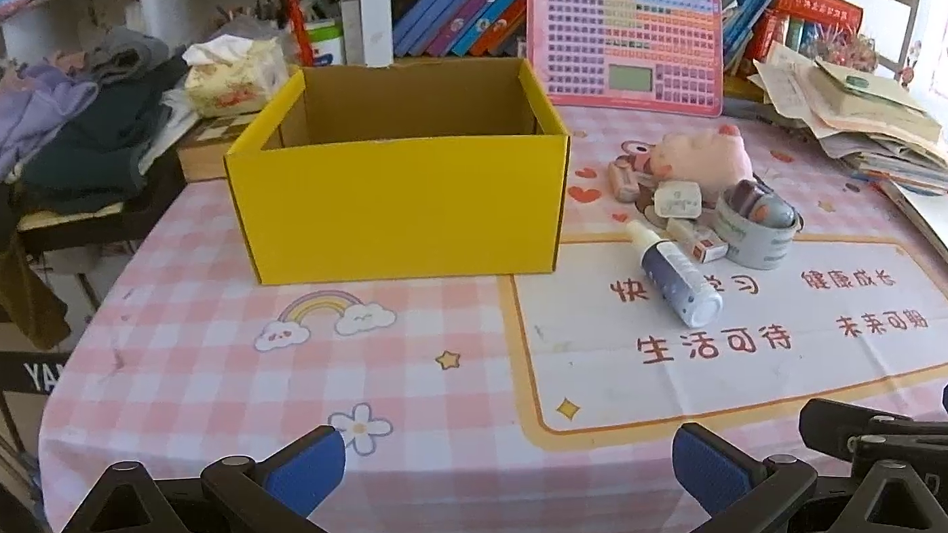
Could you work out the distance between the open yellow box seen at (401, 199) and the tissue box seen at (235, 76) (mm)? Best guess: 359 millimetres.
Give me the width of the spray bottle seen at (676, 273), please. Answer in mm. Approximately 36 millimetres.
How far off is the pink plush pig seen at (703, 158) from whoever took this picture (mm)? Somewhere near 470 millimetres.
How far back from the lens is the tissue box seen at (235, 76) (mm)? The tissue box seen at (235, 76) sits about 497 millimetres away.
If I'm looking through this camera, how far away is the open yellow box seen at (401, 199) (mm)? 342 millimetres.
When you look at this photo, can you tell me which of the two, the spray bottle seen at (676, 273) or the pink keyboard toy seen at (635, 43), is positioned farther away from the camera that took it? The pink keyboard toy, by depth.
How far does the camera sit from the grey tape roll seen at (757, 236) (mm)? Roughly 410 millimetres from the viewpoint.
